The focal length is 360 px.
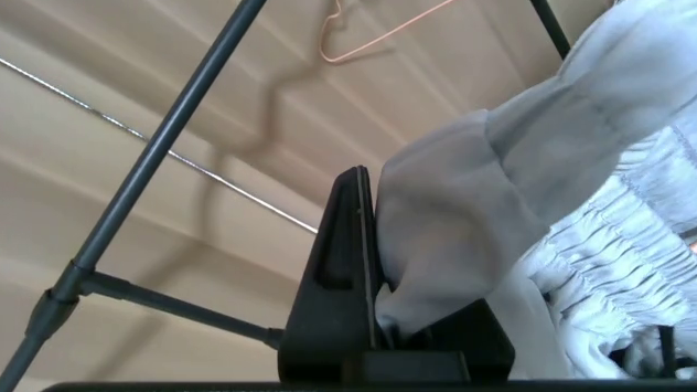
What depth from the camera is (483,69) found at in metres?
0.86

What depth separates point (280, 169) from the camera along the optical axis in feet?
2.29

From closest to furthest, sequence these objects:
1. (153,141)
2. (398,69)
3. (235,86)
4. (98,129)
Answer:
(153,141) → (98,129) → (235,86) → (398,69)

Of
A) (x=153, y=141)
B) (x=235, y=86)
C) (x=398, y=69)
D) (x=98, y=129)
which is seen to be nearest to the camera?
(x=153, y=141)

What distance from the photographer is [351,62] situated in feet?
2.28

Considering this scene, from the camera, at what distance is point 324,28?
646 mm

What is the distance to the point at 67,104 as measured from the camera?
46.5 cm

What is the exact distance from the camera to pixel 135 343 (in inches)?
25.11

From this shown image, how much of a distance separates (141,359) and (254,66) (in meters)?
0.55

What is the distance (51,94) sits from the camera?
45.3cm

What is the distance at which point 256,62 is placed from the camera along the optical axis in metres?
0.61

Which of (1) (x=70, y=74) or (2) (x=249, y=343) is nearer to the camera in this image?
(1) (x=70, y=74)

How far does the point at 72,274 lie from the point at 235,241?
31.6cm

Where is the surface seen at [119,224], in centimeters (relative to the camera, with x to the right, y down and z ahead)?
(-25.5, 3.2, 40.0)

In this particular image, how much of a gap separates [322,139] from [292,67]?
0.482 feet

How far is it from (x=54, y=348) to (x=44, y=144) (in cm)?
32.4

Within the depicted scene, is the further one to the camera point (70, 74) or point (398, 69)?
point (398, 69)

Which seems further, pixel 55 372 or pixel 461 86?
pixel 461 86

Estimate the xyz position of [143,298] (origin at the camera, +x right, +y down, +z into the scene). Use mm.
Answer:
(-249, 125, 438)

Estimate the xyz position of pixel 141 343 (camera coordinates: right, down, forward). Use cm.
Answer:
(-37.2, 26.6, 64.6)

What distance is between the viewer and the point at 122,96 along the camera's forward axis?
49.0cm

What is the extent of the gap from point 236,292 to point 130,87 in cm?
40.5

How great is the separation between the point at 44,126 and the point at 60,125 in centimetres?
1.7
